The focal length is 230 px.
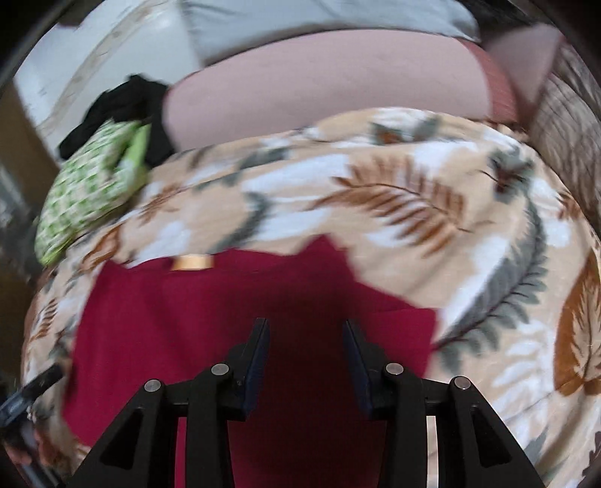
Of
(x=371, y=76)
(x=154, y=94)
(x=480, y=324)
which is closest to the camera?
(x=480, y=324)

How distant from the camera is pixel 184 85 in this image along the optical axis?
0.334m

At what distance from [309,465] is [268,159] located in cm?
37.4

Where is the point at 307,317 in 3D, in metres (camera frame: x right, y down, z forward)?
(0.004, 0.036, 0.162)

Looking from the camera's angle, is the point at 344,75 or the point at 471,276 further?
the point at 344,75

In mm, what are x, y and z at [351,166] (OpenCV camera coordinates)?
(57, -117, 248)

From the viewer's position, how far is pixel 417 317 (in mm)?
144

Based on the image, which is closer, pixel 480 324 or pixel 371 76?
pixel 480 324

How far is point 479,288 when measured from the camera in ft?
0.481

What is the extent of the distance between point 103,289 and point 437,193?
1.420ft

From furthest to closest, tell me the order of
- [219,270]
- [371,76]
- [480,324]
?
[371,76] > [219,270] > [480,324]

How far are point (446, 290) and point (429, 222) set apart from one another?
0.077 meters

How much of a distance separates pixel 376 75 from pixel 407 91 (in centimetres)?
5.6

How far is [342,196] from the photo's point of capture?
25.0cm

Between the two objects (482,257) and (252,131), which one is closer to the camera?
(482,257)

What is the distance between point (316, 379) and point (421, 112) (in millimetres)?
385

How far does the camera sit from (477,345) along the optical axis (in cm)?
13.0

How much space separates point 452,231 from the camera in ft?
0.608

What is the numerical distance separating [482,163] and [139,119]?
70.5cm

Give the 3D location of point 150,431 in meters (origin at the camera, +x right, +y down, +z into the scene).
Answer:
(-0.045, 0.049, 0.044)

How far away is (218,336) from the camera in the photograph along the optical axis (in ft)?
0.539

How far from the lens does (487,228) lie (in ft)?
0.538

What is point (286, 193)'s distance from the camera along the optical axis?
0.264 meters
